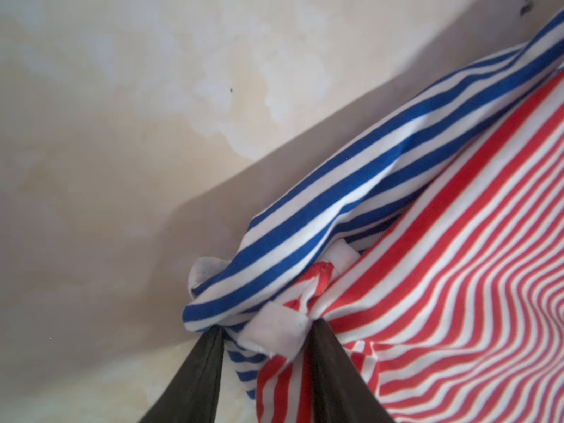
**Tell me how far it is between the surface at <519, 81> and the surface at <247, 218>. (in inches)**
My estimate is 4 in.

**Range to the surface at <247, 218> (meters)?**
Maybe 0.09 m.

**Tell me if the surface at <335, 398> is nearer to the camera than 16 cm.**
Yes.

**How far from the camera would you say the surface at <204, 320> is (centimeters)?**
I'd estimate 8 cm.

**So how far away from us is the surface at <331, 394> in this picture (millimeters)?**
Its depth is about 69 mm.

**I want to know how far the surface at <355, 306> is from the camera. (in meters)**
I'd estimate 0.09 m.

